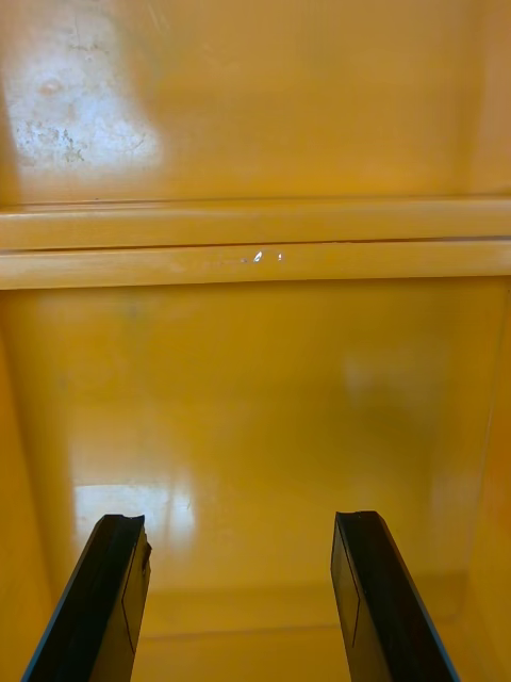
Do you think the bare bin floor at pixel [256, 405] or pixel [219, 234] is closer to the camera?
pixel [219, 234]
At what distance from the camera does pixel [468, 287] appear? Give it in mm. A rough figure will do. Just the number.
247
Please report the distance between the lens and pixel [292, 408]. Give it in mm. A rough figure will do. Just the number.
264
